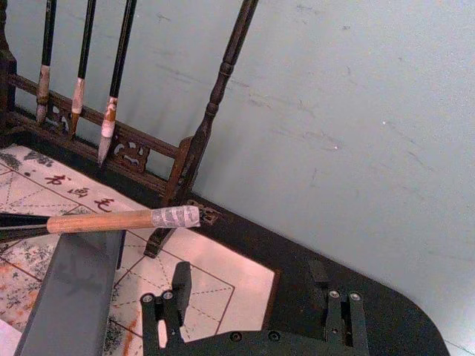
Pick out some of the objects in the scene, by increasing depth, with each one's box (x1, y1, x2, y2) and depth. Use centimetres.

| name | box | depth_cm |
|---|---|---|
| gray box | [15, 231, 125, 356] | 17.1 |
| black calligraphy brush | [0, 205, 200, 243] | 20.6 |
| black calligraphy brush | [69, 0, 96, 138] | 30.8 |
| black calligraphy brush | [98, 0, 137, 166] | 30.9 |
| calligraphy practice mat | [0, 145, 274, 356] | 31.1 |
| black calligraphy brush | [36, 0, 56, 124] | 31.2 |
| wooden brush stand | [0, 0, 258, 257] | 32.9 |

